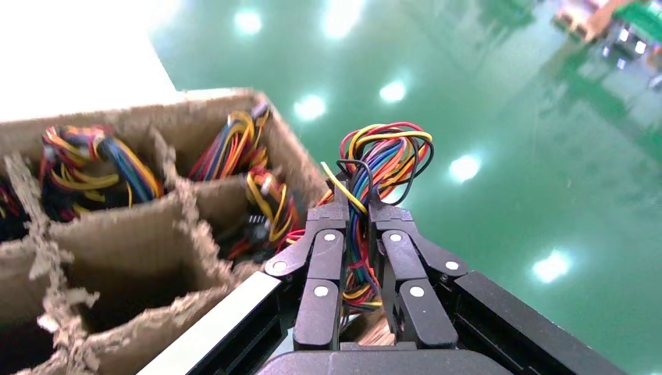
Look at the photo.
From where this photo was taken, how far away is the spot at x=243, y=201? (in m) Round it. Digits only.
0.31
How much larger is the depth of the spot at x=276, y=160 than that of the spot at x=9, y=212? (in m) Round it. Digits only.
0.09
closer one? the spot at x=232, y=242 / the spot at x=182, y=202
spot at x=182, y=202
Which would the camera see as farther away: the spot at x=151, y=298 or the spot at x=224, y=279?
spot at x=151, y=298
Distance from the spot at x=243, y=201 to the spot at x=9, y=212? (in m) Round it. Digits only.
0.16
